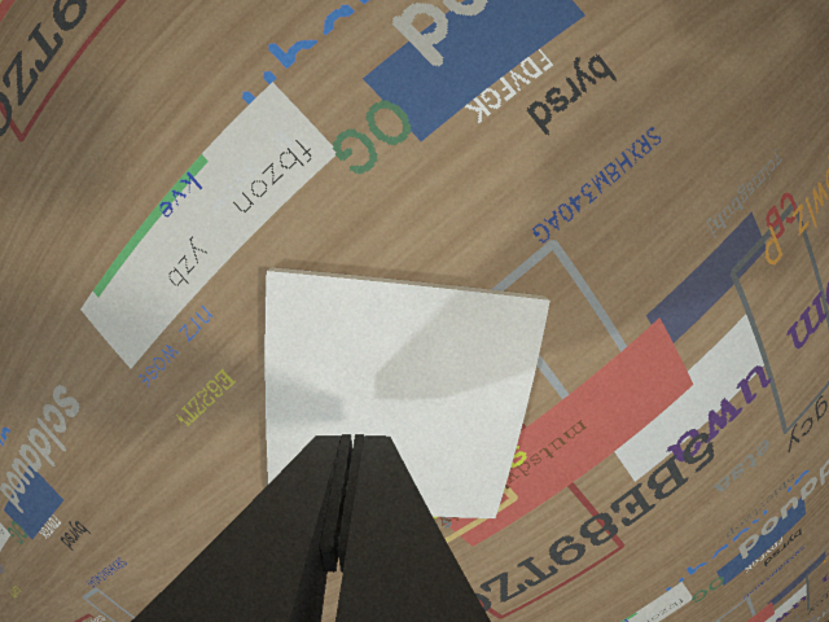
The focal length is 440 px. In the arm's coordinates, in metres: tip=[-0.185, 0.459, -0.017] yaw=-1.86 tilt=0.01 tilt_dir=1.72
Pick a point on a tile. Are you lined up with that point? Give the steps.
Tile: pixel (403, 376)
Spot straight below the gripper: (359, 412)
Gap right in the picture ≈ 0.011 m
Gap up in the picture ≈ 0.011 m
Picture right, in the arm's axes = (cos(yaw), sin(yaw)) = (cos(-1.86), sin(-1.86)) = (-0.285, -0.958)
Picture up, in the arm's axes = (-sin(yaw), cos(yaw)) = (0.958, -0.285)
Move = gap right × picture right + gap up × picture up = 0.011 × (-0.285, -0.958) + 0.011 × (0.958, -0.285) = (0.007, -0.014) m
Target = tip + move = (-0.185, 0.459) + (0.007, -0.014) = (-0.178, 0.445) m
Length of the move = √(0.007² + (-0.014)²) = 0.016 m
Lined up (within 0.02 m)? 0.016 < 0.02, so yes
